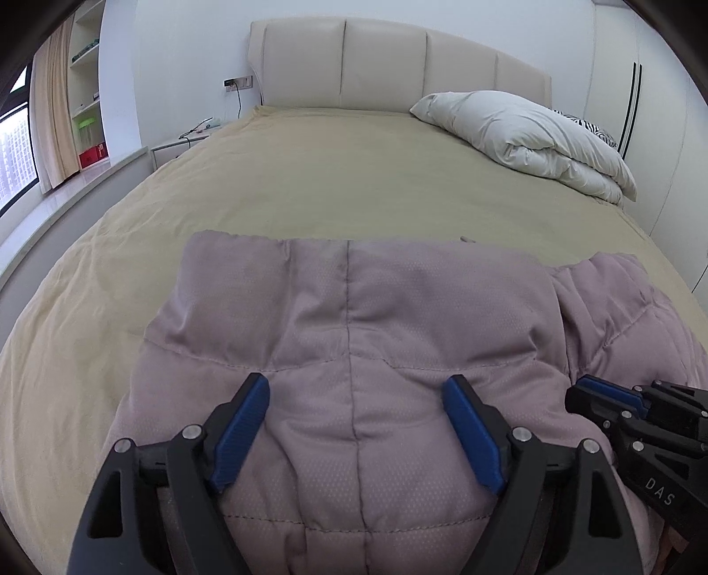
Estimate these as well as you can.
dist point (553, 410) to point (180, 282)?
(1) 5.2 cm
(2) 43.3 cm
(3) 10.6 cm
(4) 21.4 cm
4
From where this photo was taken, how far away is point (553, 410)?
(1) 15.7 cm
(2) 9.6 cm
2
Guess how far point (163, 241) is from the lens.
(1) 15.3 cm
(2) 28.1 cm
2
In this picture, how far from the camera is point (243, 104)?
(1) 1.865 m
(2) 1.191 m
2
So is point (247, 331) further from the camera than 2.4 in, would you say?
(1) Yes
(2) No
1
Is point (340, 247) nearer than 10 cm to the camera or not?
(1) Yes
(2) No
2
